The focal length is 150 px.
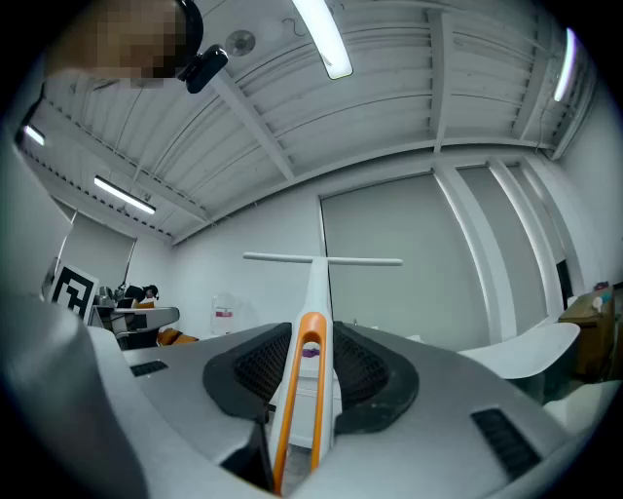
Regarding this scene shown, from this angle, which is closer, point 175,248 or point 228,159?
point 228,159

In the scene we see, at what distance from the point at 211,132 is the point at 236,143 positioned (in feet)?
1.007

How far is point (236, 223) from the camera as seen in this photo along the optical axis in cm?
219.2

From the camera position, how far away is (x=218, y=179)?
177.3 centimetres

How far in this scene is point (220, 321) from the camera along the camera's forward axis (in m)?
1.304

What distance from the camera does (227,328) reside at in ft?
4.357

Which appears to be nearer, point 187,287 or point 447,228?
point 447,228

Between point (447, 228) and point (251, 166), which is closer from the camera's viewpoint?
point (447, 228)

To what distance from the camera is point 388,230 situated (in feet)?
4.600

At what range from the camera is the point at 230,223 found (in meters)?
2.272

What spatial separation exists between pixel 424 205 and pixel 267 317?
81.32 inches

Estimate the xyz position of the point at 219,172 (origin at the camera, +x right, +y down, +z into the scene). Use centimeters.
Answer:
(-125.3, -104.1, 167.1)

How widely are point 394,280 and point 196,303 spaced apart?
9.366 ft

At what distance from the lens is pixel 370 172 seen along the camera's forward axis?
5.021ft

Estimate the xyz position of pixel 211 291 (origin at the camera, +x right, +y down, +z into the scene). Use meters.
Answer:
(-1.499, 0.630, 1.911)

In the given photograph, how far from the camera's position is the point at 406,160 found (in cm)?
140.0

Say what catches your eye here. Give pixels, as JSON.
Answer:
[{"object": "squeegee", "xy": [319, 287]}]

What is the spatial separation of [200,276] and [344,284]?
2381 millimetres
